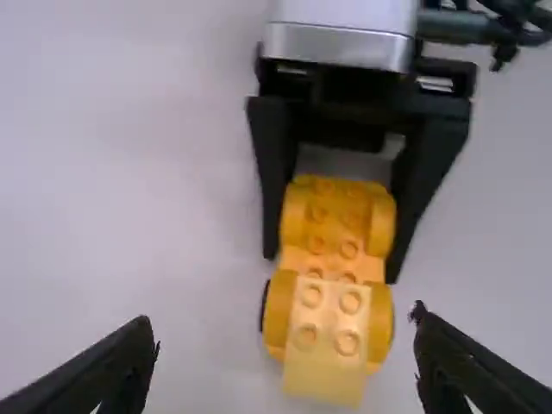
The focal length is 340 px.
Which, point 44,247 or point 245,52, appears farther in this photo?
point 245,52

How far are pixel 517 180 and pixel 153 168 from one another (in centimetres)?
22.7

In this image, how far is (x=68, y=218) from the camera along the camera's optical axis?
20.4 centimetres

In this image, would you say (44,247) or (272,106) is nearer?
(272,106)

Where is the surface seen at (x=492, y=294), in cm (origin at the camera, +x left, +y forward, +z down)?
(-11.1, 17.7, 4.5)

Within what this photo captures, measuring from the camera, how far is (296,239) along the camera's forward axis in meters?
0.17

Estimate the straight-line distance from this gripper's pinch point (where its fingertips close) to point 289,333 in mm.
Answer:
43

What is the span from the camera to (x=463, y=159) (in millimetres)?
210

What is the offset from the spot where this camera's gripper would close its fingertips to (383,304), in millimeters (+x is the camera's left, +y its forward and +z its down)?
(-41, 44, 4)

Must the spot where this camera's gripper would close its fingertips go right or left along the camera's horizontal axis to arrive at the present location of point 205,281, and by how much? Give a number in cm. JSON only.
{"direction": "left", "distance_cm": 4.3}

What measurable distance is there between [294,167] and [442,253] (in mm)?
97

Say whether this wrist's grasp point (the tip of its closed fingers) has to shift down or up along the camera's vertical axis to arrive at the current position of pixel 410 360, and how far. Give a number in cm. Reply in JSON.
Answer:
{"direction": "down", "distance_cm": 4.0}

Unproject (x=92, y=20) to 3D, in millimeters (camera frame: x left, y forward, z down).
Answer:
(159, 278, -159)

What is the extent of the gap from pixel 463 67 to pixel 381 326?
0.12m

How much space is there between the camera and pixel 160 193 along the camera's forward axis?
20.9cm

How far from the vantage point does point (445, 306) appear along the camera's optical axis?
0.18 metres

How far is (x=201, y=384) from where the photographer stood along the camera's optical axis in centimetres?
16.5

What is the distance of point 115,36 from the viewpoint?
269 millimetres

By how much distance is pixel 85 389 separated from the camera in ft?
0.21

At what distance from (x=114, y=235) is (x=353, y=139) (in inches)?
6.02

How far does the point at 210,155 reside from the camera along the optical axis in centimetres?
21.8

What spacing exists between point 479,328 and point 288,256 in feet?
0.34

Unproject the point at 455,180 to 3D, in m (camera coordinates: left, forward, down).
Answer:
(-0.105, 0.205, -0.018)

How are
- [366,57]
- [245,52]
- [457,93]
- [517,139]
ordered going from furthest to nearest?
1. [245,52]
2. [517,139]
3. [457,93]
4. [366,57]

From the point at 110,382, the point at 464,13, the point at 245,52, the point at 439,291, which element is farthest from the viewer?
the point at 245,52

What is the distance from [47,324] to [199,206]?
102 mm
